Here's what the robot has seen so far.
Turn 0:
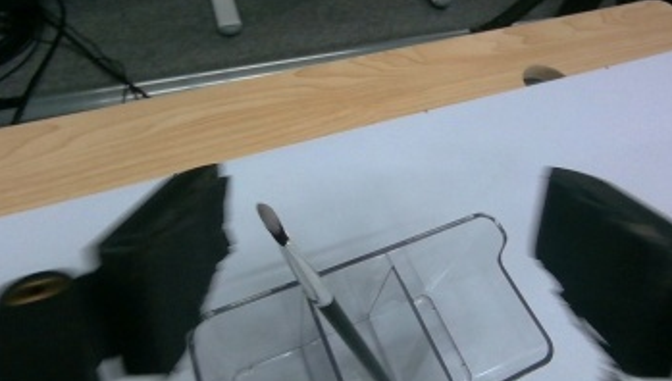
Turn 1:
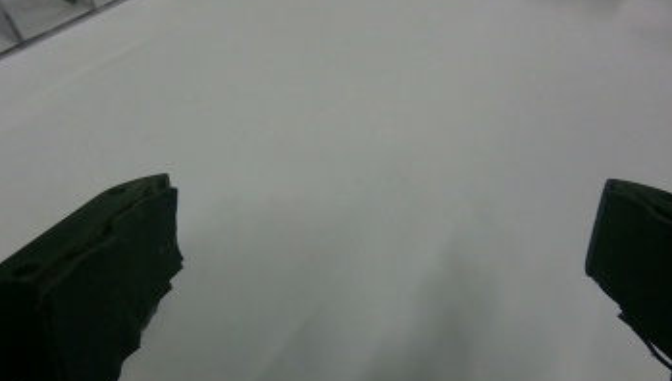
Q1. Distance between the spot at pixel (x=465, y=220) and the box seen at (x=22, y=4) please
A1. 23 cm

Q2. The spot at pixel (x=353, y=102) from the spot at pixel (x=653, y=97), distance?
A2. 18 cm

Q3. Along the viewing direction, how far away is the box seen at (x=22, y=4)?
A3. 20 cm

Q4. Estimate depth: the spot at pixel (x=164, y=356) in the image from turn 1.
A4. 13 cm

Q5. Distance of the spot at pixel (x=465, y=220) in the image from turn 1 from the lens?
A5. 17 cm

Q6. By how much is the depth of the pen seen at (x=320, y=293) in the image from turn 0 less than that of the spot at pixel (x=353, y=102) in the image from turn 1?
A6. 5 cm

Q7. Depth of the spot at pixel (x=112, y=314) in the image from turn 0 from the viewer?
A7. 7 cm

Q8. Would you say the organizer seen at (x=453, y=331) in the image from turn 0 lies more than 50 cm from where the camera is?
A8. no

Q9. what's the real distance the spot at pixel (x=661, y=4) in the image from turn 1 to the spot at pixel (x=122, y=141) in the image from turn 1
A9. 38 cm

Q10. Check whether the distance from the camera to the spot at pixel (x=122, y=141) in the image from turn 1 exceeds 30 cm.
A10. no

